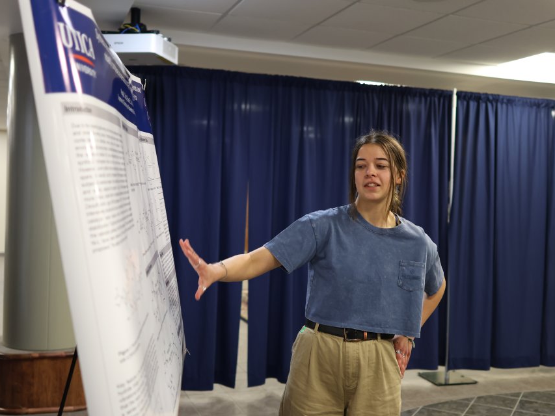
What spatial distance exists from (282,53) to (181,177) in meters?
1.30

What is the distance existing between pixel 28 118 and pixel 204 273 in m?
2.73

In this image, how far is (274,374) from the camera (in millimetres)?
4673

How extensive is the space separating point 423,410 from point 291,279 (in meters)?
1.34

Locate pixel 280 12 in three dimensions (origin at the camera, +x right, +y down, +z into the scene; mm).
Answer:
(17, -1255, 3866)

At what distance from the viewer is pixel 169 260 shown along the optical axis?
5.75 feet

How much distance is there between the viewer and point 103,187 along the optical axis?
3.03ft

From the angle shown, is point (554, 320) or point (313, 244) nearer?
point (313, 244)

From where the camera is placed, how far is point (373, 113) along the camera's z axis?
491cm

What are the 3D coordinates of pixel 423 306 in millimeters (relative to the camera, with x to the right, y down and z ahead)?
(563, 381, 2313)

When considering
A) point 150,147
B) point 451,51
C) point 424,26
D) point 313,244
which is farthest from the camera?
point 451,51

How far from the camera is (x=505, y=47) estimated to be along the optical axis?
15.0 feet

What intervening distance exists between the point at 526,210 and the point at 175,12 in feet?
11.0

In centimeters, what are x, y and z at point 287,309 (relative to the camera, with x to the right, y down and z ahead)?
(8, 77, 460)

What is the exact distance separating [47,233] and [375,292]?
2666 mm

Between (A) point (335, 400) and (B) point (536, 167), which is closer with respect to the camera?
(A) point (335, 400)

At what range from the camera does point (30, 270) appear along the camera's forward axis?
3941 millimetres

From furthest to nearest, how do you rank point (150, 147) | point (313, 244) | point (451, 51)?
point (451, 51) > point (313, 244) > point (150, 147)

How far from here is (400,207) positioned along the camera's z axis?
92.2 inches

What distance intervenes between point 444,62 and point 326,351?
3825mm

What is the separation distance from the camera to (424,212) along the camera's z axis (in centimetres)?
503

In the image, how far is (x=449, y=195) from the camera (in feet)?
16.5

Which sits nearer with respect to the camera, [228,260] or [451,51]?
[228,260]
